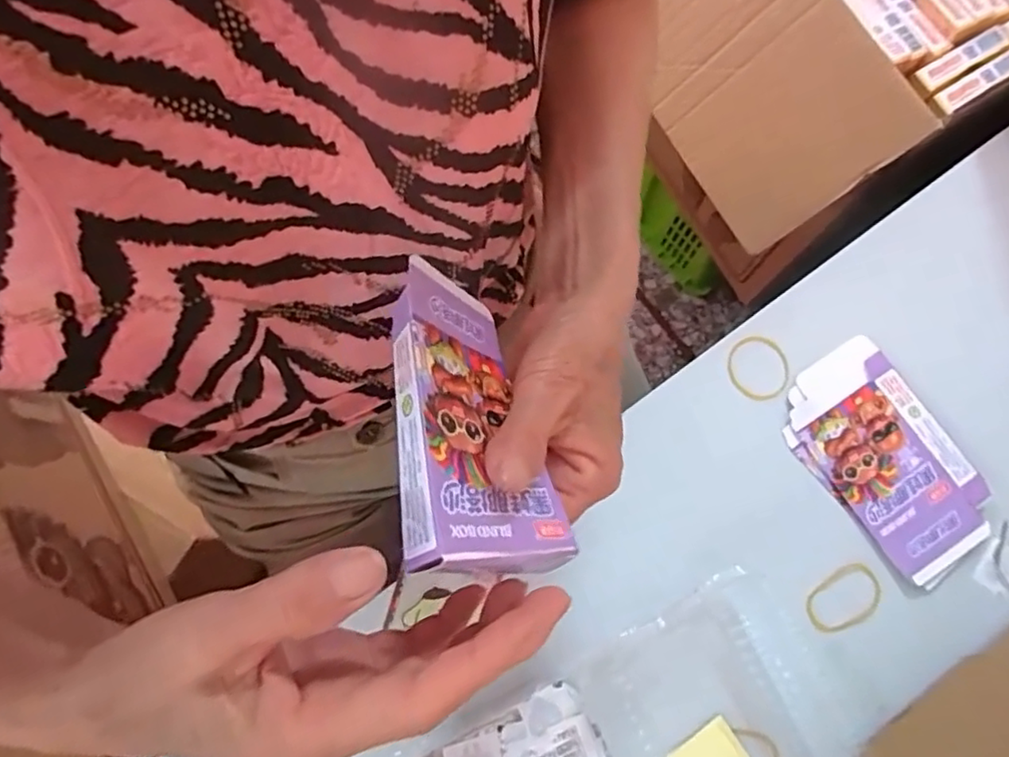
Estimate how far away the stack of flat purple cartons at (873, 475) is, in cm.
41.8
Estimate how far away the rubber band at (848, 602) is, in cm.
40.3
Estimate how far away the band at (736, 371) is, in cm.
43.5
